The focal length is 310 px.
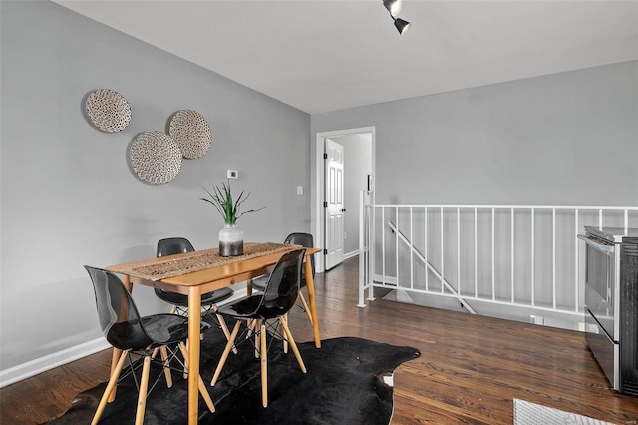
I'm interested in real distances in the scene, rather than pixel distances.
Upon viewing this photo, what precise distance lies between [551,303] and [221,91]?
4.35m

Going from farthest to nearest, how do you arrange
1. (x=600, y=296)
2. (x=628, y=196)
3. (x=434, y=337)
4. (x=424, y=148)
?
(x=424, y=148) → (x=628, y=196) → (x=434, y=337) → (x=600, y=296)

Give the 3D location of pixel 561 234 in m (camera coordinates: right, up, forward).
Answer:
(2.64, -0.24, 3.32)

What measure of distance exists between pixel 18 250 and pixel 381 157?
3.85 meters

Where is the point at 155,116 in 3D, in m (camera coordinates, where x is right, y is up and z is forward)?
(-1.47, 0.86, 2.73)

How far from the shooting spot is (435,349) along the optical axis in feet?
7.80

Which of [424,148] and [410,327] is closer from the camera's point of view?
[410,327]

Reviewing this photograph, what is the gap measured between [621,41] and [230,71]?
362 cm

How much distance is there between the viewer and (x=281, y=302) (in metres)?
1.82

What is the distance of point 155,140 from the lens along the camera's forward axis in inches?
104

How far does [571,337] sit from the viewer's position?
256 cm

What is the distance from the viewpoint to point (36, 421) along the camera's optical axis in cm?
161

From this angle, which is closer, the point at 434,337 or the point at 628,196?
the point at 434,337

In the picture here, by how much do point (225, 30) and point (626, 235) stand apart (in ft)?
10.2

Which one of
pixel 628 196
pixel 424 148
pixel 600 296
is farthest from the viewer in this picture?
pixel 424 148

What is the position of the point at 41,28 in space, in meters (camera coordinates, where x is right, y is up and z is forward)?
(-1.88, 1.25, 2.07)

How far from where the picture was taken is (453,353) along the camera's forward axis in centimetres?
231

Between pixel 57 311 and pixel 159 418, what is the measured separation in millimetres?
1234

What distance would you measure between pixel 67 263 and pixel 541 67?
4.65m

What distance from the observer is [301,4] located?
6.97 feet

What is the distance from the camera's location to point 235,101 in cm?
354

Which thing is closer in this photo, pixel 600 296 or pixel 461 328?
pixel 600 296

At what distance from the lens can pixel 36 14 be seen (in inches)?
80.7
